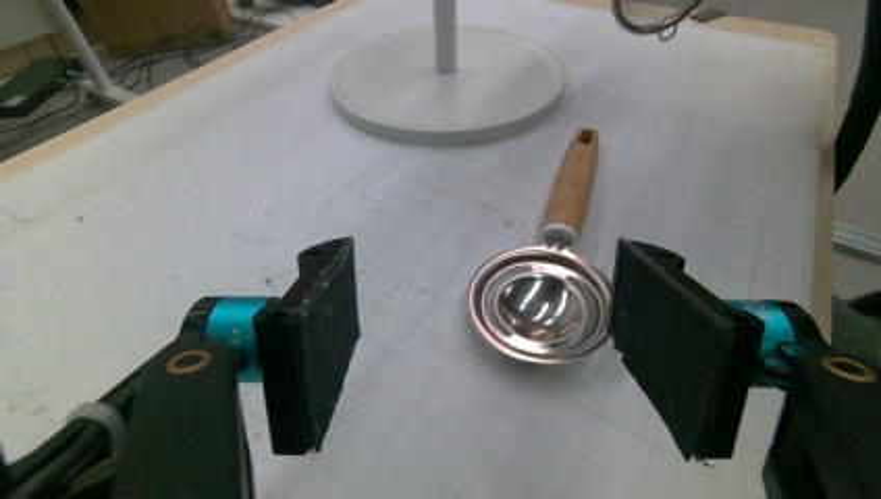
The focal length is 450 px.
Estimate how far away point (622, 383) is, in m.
0.206
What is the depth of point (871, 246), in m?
1.038
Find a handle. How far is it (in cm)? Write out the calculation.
Position in the image: (576, 173)
Edge pixels: (555, 181), (591, 190)
Size in the image = √((591 - 555)² + (190 - 181)²) = 37 px
True size ≈ 2.2 cm
Depth = focal length × true size / size in the image = 450 × 2.2 / 37 = 26.8 cm
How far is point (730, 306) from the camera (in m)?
0.074
